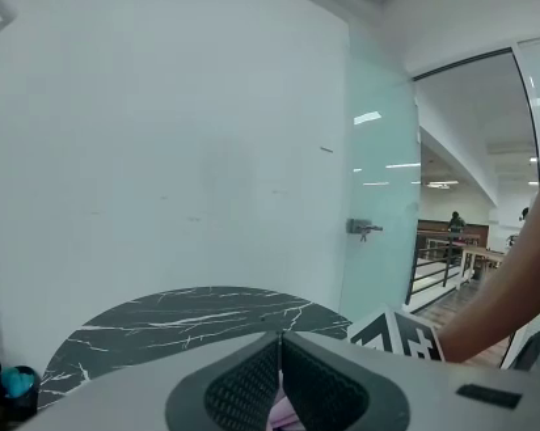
The range from the camera to the surface at (121, 347) is 33.8 centimetres.
The surface at (176, 349) lies at roughly 37.4 centimetres from the camera.
In the real scene, the surface at (351, 278) and the surface at (176, 349) are separated by 101.8 centimetres, point to point.
Along the camera's viewing axis, the surface at (380, 167) is 116.3 centimetres out.
